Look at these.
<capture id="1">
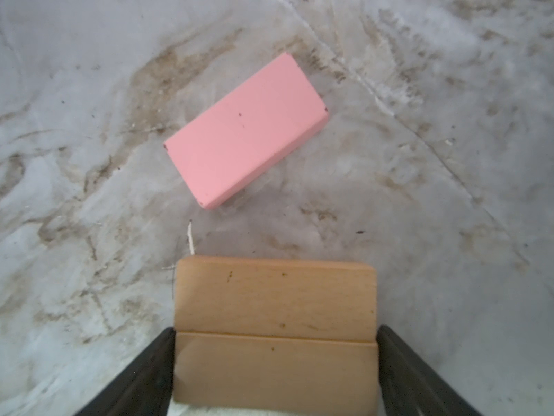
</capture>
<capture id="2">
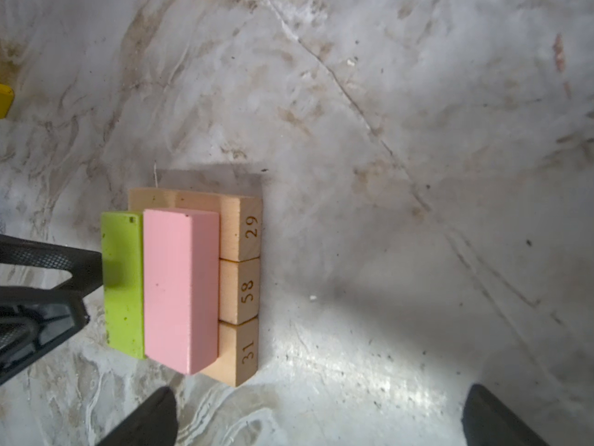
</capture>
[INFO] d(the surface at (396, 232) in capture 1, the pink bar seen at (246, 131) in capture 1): 7.4 centimeters.
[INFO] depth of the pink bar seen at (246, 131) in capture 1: 9.0 centimeters.
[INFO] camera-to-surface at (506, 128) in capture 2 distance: 8.7 centimeters.
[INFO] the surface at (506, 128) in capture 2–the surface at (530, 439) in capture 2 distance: 7.6 centimeters.
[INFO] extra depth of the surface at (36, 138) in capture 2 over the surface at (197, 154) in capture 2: 9.1 centimeters.
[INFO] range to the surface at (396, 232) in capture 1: 10.0 centimeters.
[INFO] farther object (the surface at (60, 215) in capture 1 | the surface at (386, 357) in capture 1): The surface at (60, 215) in capture 1.
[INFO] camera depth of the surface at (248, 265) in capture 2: 13.3 centimeters.
